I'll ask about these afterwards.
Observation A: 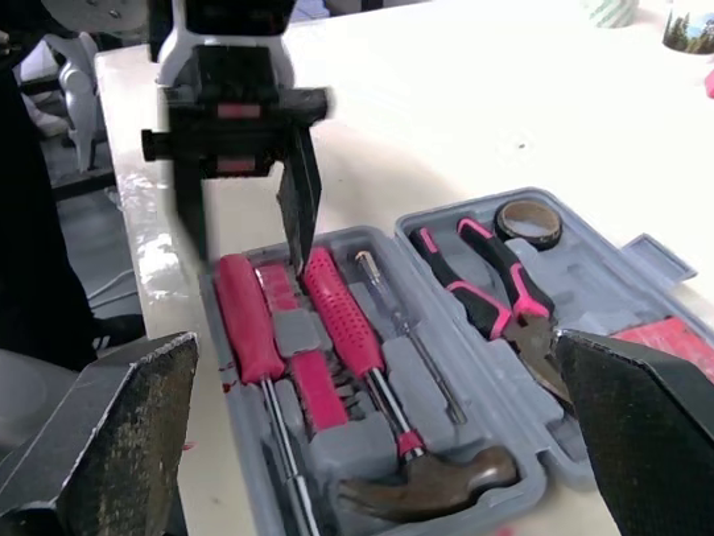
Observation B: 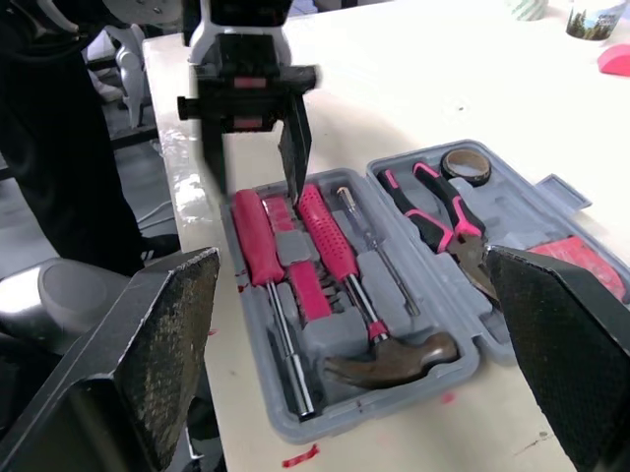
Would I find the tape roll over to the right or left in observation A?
Right.
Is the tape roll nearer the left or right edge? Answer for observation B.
Right.
